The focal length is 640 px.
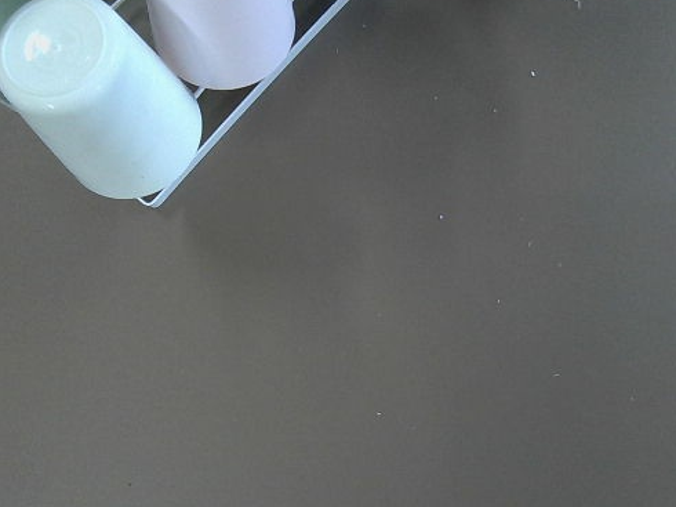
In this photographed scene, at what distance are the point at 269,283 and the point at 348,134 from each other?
0.361 ft

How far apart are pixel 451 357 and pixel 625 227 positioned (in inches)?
5.53

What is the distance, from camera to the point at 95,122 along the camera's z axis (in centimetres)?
27.4

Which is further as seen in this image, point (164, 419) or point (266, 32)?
point (164, 419)

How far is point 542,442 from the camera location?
412 millimetres

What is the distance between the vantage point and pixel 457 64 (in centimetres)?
42.4

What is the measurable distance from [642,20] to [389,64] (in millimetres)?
167

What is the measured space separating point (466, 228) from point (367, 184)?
0.071 metres

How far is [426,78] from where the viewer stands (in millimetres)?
424

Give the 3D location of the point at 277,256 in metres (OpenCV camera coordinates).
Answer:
(-0.039, 0.002, 0.418)

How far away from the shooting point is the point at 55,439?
0.413 metres

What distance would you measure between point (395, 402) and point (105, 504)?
0.200 metres

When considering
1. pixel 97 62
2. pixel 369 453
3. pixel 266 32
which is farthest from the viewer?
pixel 369 453

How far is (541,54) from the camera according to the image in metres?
0.424

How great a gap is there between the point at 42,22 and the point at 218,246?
184 mm

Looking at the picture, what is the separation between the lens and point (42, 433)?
1.357 feet

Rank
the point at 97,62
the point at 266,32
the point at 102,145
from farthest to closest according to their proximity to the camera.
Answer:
the point at 266,32 > the point at 102,145 > the point at 97,62

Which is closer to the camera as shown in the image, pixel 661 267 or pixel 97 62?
pixel 97 62

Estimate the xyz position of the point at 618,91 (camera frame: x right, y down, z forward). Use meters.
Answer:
(0.183, -0.105, 0.422)

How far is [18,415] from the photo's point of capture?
414 mm

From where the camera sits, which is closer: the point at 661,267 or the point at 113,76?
the point at 113,76

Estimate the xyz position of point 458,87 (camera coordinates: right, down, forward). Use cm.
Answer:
(7.9, -10.8, 42.3)

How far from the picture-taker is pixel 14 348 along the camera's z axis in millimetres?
416
